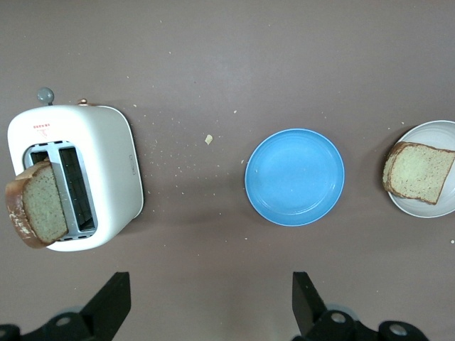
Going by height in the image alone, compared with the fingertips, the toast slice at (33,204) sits higher.
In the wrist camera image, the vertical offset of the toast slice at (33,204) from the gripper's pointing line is 0.6cm up.
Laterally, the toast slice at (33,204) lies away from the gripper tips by 24.3cm to the left.
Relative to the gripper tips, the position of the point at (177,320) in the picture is lower.
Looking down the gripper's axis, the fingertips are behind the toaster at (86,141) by 23.7cm.
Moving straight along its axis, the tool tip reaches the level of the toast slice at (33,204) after 18.9cm.
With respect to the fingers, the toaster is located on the left.
